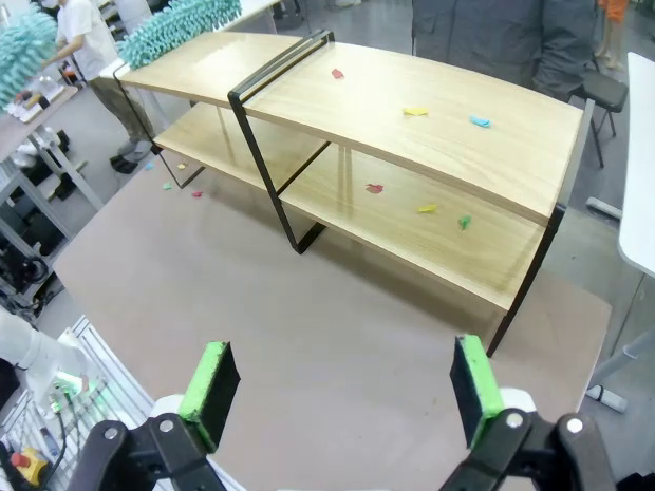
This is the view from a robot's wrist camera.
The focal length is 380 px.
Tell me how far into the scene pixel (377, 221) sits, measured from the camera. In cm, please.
Approximately 55.2 centimeters.

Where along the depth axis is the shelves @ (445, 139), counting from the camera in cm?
Estimated at 37.4 centimeters.

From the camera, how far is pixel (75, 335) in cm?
Roughly 89.3 centimeters from the viewpoint.

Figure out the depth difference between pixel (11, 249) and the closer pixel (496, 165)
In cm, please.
That's about 151.3 centimeters.

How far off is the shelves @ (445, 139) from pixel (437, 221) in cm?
It's about 18.0 centimeters.

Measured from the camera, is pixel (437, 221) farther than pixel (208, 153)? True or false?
false

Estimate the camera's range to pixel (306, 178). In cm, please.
Approximately 63.0 centimeters.

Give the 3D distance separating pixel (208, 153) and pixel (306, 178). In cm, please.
The distance is about 23.6 centimeters.

